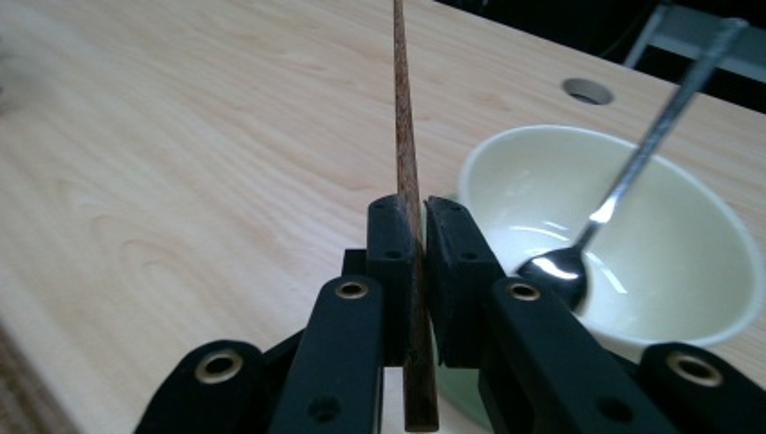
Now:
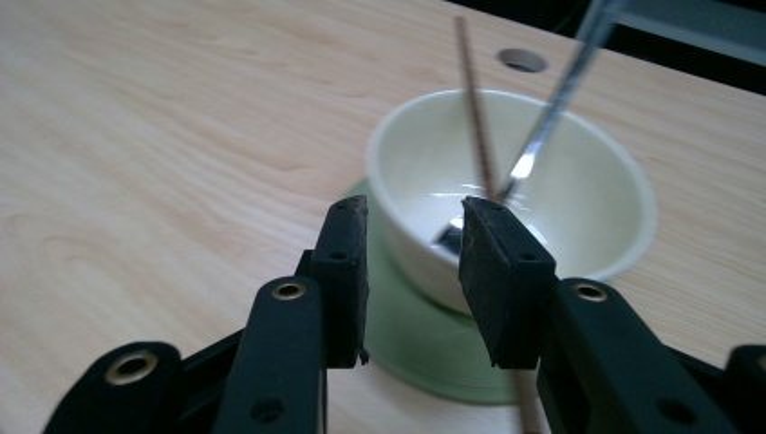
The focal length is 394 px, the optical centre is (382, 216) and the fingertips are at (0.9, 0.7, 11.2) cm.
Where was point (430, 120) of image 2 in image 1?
[513, 155]
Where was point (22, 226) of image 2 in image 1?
[106, 228]
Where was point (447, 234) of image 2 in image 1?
[523, 268]
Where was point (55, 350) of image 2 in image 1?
[135, 354]
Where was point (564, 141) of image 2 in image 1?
[652, 187]
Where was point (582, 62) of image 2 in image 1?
[678, 106]
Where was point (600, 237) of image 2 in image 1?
[694, 295]
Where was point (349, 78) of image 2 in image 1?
[413, 100]
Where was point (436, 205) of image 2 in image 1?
[514, 239]
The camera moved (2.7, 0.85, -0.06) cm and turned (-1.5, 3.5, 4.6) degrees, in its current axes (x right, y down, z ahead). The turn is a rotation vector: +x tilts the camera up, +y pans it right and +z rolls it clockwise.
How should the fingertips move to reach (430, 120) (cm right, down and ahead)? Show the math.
Same point in image 1: (513, 155)
Lens distortion: small
Corrected for the turn = (513, 155) rotated by (1.5, -3.5, -4.6) degrees = (482, 136)
Parallax in x = 482 - 430 = 52 px
Pixels from centre = 482 - 382 = 100 px
Depth = (focal length * move right - pixels from centre * move ahead) / parallax = (394 * 2.7 - 100 * (-0.06)) / 52 = (1063.8 - (-6)) / 52 = 1069.8 / 52 = 20.6 cm
Right of the camera = (x - centre x) * depth / focal length = (430 - 382) * 20.6 / 394 = 2.5 cm
Down from the camera = (y - centre y) * depth / focal length = (120 - 216) * 20.6 / 394 = -5.0 cm
From the fingertips = (right, down, depth) - fingertips = (2.5, -5.0, 20.6) - (0.9, 0.7, 11.2) = (1.6, -5.7, 9.4) cm
Between the fingers? no
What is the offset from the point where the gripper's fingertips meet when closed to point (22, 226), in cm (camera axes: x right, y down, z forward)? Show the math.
Same point in image 1: (106, 228)
Lens distortion: small
Corrected for the turn = (106, 228) rotated by (1.5, -3.5, -4.6) degrees = (70, 242)
Parallax in x = 70 - 22 = 48 px
Pixels from centre = 70 - 382 = -312 px
Depth = (focal length * move right - pixels from centre * move ahead) / parallax = (394 * 2.7 - (-312) * (-0.06)) / 48 = (1063.8 - 18.72) / 48 = 1045.08 / 48 = 21.8 cm
Right of the camera ≈ -20.1 cm
Down from the camera ≈ 0.6 cm
From the fingertips = (right, down, depth) - fingertips = (-20.1, 0.6, 21.8) - (0.9, 0.7, 11.2) = (-21.0, -0.1, 10.6) cm
Between the fingers? no
